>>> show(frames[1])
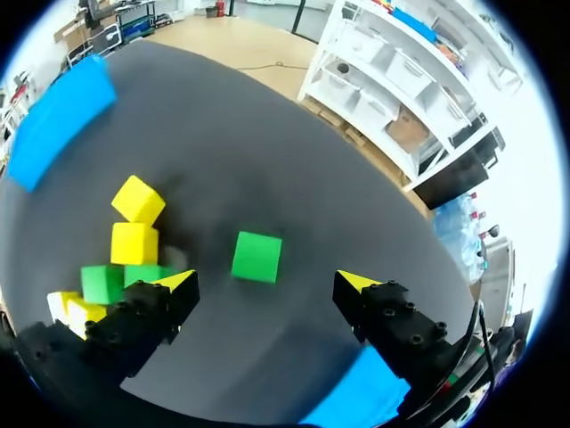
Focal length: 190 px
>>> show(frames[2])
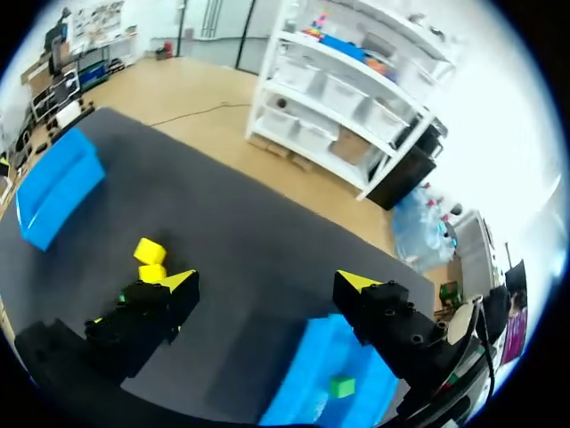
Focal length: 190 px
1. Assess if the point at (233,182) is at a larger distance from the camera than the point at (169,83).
no
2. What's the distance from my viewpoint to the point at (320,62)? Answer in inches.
about 46.7 in
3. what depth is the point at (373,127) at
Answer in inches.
about 41.6 in
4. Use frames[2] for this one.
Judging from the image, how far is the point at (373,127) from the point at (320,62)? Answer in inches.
about 28.6 in
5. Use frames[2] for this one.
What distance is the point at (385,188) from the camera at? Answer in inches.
about 54.1 in
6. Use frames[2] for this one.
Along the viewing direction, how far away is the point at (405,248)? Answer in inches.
about 46.6 in
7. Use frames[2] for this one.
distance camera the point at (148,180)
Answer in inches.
about 11.4 in
